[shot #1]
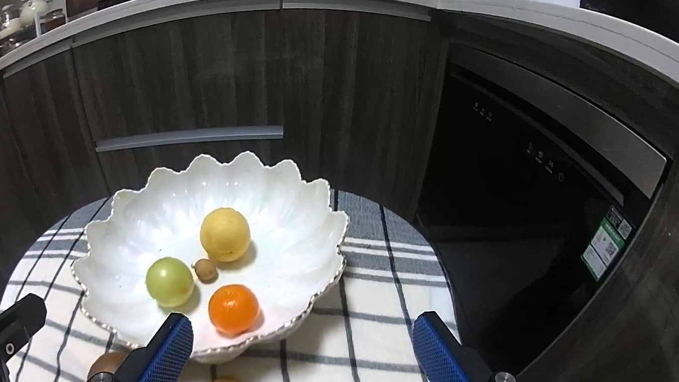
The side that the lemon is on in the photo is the left.
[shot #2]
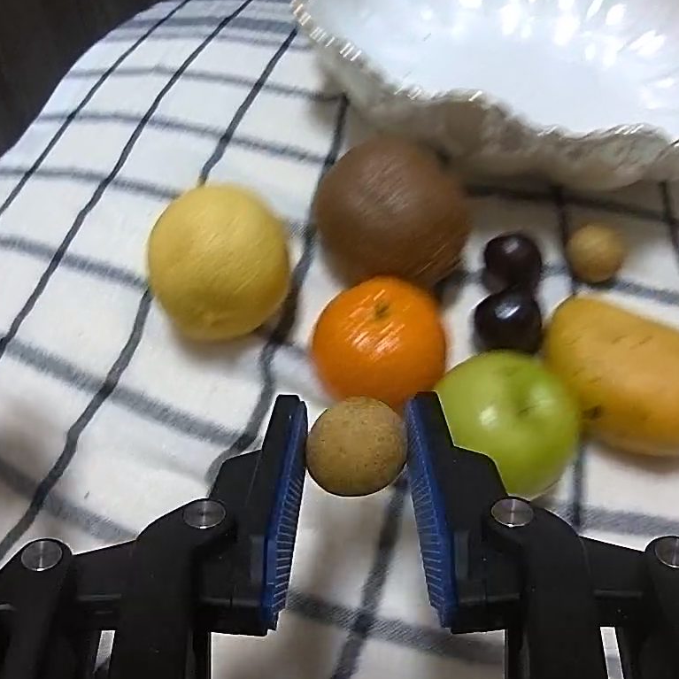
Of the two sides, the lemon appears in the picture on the left.
